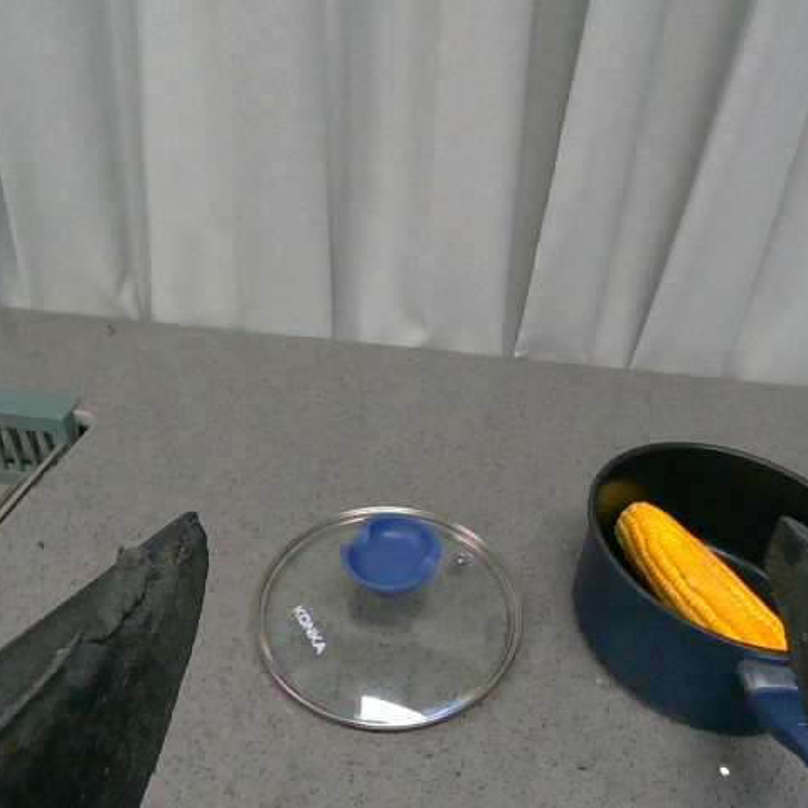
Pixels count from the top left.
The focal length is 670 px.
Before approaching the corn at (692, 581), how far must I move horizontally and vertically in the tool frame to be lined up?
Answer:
Shift 14.7 cm to the right and 20.8 cm down.
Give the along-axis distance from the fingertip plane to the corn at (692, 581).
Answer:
Roughly 20.5 cm.
